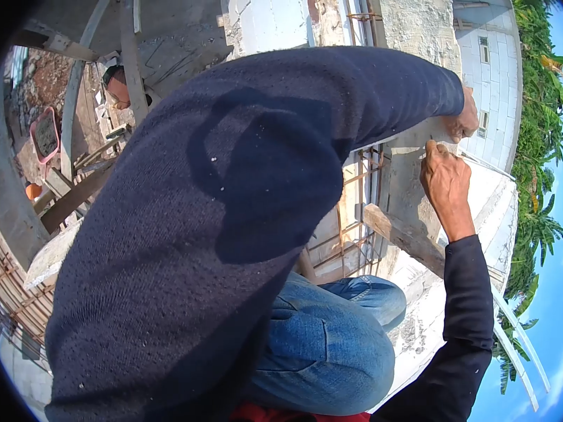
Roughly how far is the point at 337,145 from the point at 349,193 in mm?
584

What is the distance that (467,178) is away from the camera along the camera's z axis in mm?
233

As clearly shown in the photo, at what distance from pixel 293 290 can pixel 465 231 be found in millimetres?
267

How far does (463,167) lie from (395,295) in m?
0.263

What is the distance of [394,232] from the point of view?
1.621 feet

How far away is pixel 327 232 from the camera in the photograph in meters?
0.670

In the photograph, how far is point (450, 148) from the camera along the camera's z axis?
29.2 cm

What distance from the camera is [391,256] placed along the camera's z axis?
0.749 meters

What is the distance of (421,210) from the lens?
420 mm

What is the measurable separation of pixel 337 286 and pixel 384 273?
501 mm

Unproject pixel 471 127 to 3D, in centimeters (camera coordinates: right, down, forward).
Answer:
(27.6, -12.6, 20.9)

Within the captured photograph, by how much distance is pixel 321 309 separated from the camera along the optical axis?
0.180 m

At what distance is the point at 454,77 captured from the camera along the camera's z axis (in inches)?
5.91

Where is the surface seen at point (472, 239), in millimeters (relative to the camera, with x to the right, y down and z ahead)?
(278, 41, 224)

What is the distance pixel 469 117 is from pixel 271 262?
322 millimetres

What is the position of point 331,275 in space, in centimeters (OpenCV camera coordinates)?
(18.7, 24.6, 78.5)

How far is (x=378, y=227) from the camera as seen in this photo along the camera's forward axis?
547mm

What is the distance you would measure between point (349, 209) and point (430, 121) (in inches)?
16.23
